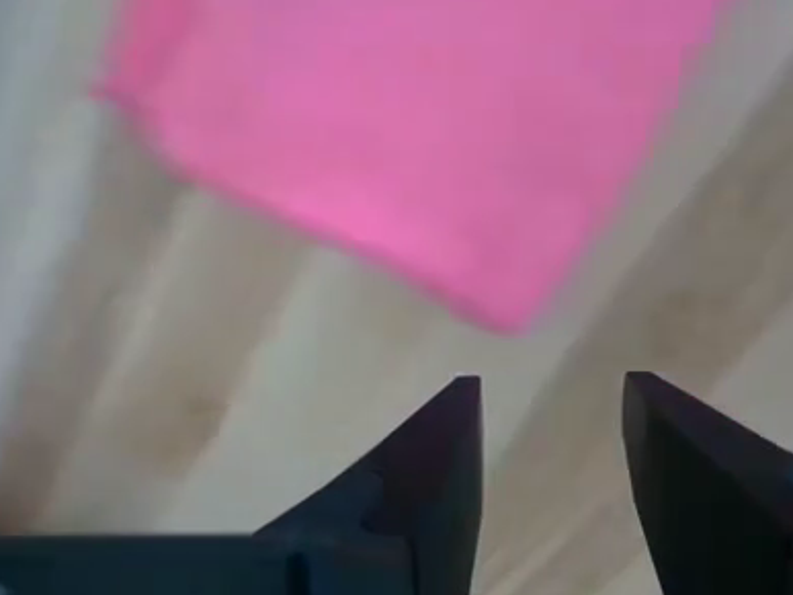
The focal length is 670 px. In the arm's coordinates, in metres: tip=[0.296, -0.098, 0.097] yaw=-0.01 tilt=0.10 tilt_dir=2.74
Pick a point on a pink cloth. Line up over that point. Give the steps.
Pink cloth: pixel (396, 72)
Going straight down, the gripper lands at: (551, 248)
Gap right in the image ≈ -0.047 m
Gap up in the image ≈ 0.053 m
Image right, in the arm's axes = (cos(yaw), sin(yaw)) = (cos(-0.01), sin(-0.01)) = (1.000, -0.010)
Image up, in the arm's axes = (-sin(yaw), cos(yaw)) = (0.010, 1.000)
Move = gap right × image right + gap up × image up = -0.047 × (1.000, -0.010) + 0.053 × (0.010, 1.000) = (-0.046, 0.053) m
Goal = tip + move = (0.296, -0.098) + (-0.046, 0.053) = (0.250, -0.045) m
Distance to move = √((-0.046)² + 0.053²) = 0.070 m
Lined up to begin with (within 0.02 m)? 0.070 ≥ 0.02, so no
